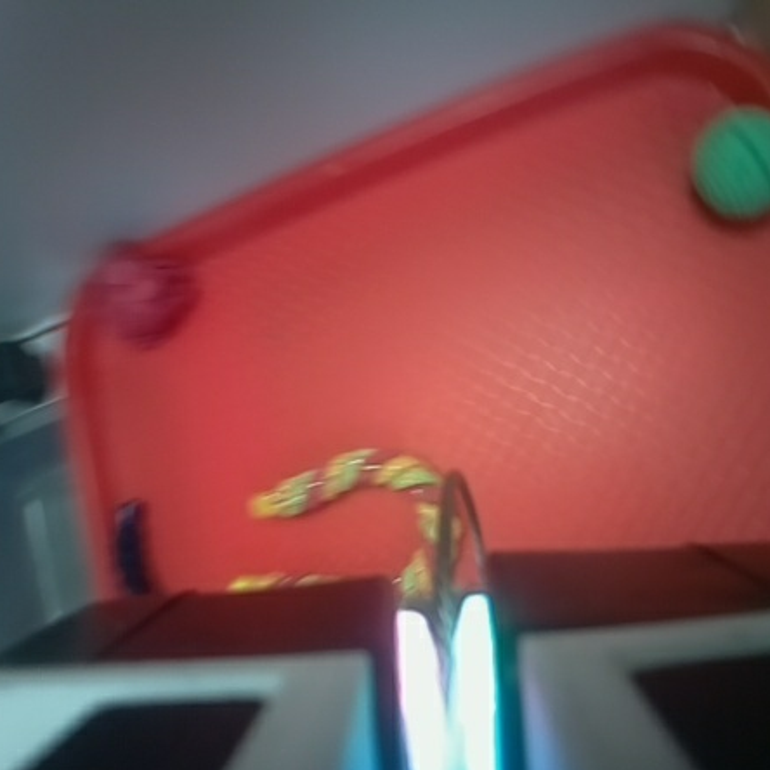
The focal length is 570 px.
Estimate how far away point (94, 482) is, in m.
0.316
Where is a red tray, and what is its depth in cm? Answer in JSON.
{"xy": [496, 293], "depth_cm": 27.2}
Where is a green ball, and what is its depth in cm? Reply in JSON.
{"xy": [746, 156], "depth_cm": 21.1}
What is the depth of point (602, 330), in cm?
26.0
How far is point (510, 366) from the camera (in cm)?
26.8
